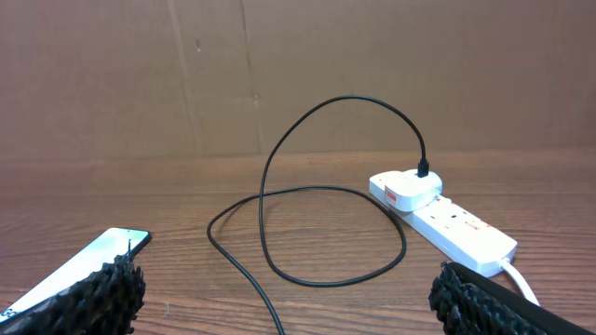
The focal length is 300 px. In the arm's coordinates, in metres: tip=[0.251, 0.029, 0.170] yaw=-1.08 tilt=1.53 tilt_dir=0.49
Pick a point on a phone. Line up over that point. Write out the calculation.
Phone: pixel (110, 246)
Spot straight below the gripper: below the image
Offset right in the image ≈ -0.263 m
Offset up in the image ≈ 0.239 m
Image right, in the arm's axes = (cos(yaw), sin(yaw)) = (cos(-1.08), sin(-1.08)) = (0.471, -0.882)
Image up, in the arm's axes = (-sin(yaw), cos(yaw)) = (0.882, 0.471)
Move = offset right × image right + offset up × image up = -0.263 × (0.471, -0.882) + 0.239 × (0.882, 0.471) = (0.087, 0.345) m
Target = tip + move = (0.251, 0.029) + (0.087, 0.345) = (0.338, 0.374) m
Distance to move = √(0.087² + 0.345²) = 0.356 m
Already lined up (within 0.02 m)? 0.356 ≥ 0.02, so no
